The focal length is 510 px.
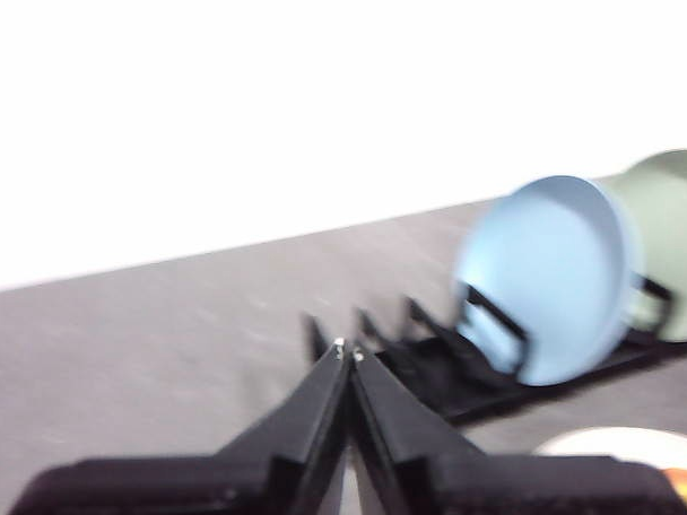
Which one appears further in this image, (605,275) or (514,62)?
(514,62)

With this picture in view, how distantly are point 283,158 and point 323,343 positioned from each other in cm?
41.2

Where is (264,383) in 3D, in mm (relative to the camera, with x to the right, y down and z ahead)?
(-79, 126, 516)

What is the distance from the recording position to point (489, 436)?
1.438ft

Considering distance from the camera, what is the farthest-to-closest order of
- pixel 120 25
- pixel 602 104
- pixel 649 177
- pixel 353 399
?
pixel 602 104, pixel 120 25, pixel 649 177, pixel 353 399

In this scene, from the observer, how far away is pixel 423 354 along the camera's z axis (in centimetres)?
51.1

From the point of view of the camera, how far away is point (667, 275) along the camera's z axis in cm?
52.8

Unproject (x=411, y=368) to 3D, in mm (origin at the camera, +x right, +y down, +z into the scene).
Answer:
(61, 100, 459)

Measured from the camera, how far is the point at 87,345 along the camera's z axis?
595 mm

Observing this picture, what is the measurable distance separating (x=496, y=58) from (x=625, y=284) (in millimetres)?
554

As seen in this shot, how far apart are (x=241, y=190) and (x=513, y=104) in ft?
1.60

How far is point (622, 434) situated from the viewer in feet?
1.32

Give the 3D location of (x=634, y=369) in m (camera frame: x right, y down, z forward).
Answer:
(0.283, 0.110, 0.500)

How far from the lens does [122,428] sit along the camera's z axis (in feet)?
1.55

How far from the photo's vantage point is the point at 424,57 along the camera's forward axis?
0.80 meters

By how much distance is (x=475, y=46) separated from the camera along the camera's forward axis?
821mm

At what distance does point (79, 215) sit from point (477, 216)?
0.61 meters

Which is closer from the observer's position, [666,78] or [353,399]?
[353,399]

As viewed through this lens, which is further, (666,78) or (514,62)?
(666,78)

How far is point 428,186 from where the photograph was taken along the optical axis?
901 mm

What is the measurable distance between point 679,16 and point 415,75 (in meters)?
0.52

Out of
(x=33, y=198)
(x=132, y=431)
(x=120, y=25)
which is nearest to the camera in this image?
(x=132, y=431)

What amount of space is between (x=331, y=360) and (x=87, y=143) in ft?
2.32
